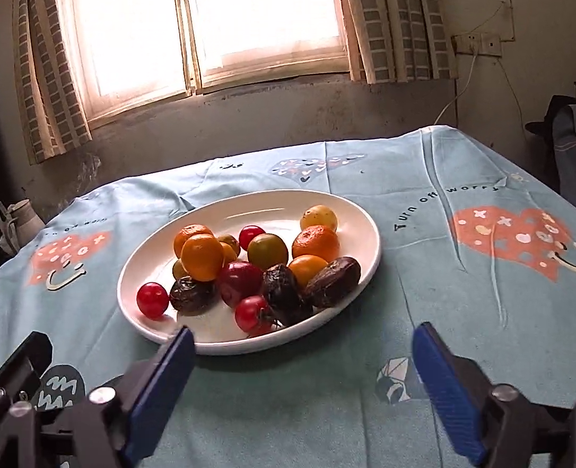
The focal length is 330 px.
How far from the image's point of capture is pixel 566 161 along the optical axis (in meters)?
0.69

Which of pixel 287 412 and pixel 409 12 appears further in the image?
pixel 409 12

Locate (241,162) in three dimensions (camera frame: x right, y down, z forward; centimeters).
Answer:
(-9.6, -14.7, 65.5)

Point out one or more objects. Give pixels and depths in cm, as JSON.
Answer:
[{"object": "white plate", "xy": [150, 319], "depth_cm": 26.2}]

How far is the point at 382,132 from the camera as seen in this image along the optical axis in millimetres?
1086

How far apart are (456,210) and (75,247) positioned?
52.6 cm

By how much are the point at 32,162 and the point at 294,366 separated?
139.0 centimetres

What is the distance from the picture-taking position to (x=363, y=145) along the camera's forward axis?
1.972 ft

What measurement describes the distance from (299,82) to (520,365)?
1.06 meters

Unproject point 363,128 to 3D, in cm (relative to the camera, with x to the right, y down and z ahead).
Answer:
(26.3, -37.2, 108.6)

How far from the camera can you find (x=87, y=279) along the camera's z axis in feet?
1.16

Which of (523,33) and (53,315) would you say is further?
(523,33)

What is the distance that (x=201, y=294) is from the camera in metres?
0.27

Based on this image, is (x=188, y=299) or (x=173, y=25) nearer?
(x=188, y=299)

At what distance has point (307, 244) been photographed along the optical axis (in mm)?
282

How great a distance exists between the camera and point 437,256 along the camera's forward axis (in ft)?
0.88

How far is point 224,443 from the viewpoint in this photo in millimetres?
168

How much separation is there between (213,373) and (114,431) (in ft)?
0.56
